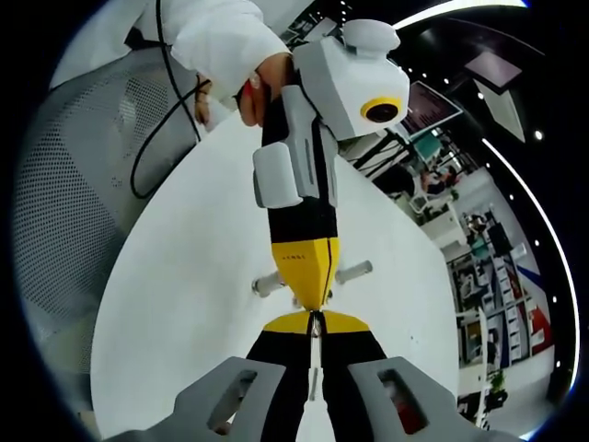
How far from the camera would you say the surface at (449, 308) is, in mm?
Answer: It's 661 mm away.
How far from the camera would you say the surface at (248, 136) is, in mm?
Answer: It's 356 mm away.
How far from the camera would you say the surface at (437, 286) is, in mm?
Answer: It's 641 mm away.
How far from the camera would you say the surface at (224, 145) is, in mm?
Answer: It's 307 mm away.
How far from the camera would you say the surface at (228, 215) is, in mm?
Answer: It's 254 mm away.
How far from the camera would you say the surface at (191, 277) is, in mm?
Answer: It's 187 mm away.
